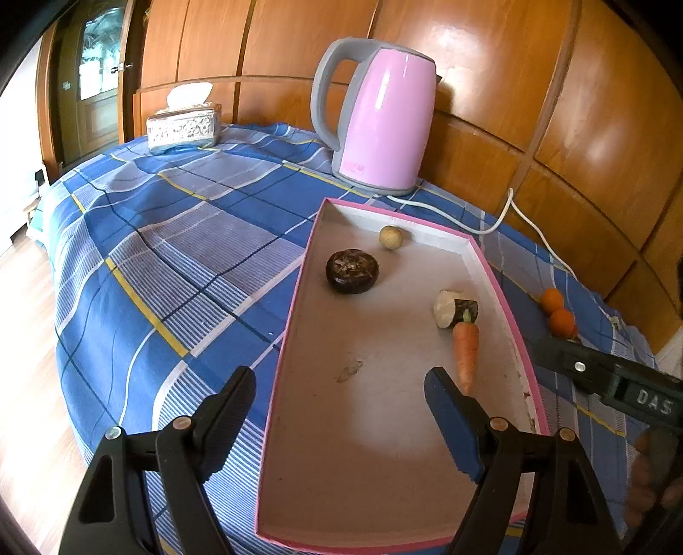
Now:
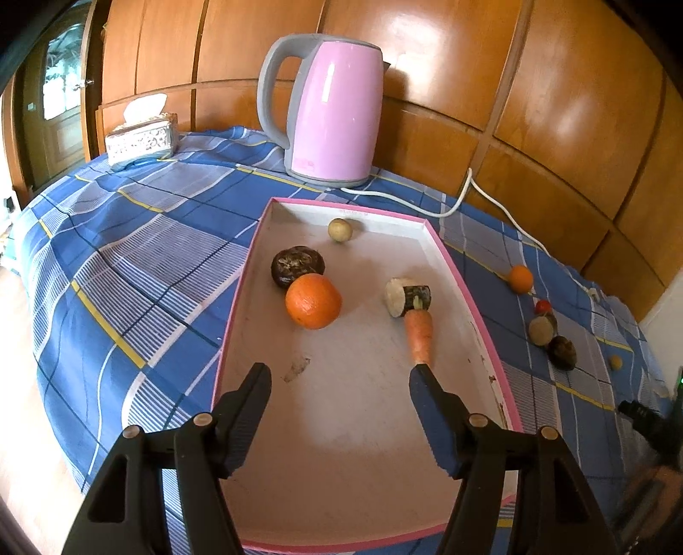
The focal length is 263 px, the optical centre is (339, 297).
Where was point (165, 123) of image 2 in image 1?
[210, 112]
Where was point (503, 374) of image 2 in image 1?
[537, 391]
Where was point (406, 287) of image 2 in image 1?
[456, 300]
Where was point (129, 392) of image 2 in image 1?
[167, 379]
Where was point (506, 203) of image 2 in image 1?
[541, 225]
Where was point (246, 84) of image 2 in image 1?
[293, 82]
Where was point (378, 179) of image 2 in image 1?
[422, 190]
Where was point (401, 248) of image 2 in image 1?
[446, 261]
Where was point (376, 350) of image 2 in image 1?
[424, 358]
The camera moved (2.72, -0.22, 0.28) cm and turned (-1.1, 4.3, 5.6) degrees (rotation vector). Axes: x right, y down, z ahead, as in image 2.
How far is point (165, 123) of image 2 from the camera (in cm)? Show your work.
Same point in image 1: (210, 112)
Lens distortion: too large to triangulate
Estimated depth: about 37.7 cm
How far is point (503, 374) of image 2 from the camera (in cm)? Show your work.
Same point in image 1: (537, 391)
Lens distortion: too large to triangulate
Estimated depth: about 16.2 cm
